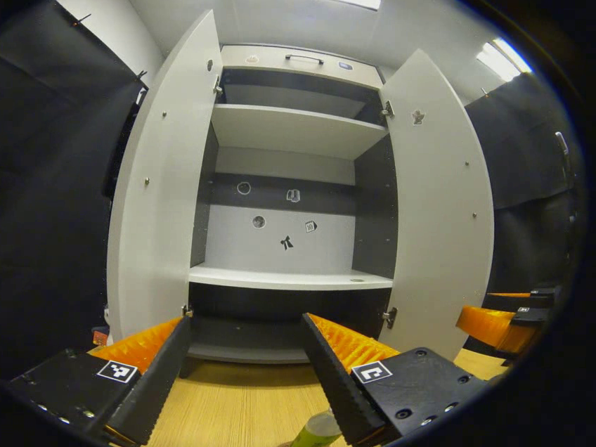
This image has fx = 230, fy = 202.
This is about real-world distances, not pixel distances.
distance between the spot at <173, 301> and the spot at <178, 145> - 0.259 meters
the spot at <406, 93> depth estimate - 0.403 meters
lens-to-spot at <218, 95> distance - 0.447 meters
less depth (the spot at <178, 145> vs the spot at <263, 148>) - the spot at <178, 145>
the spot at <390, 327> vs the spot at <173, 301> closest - the spot at <173, 301>
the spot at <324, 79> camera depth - 0.508 meters
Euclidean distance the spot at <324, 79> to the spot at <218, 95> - 0.300 meters
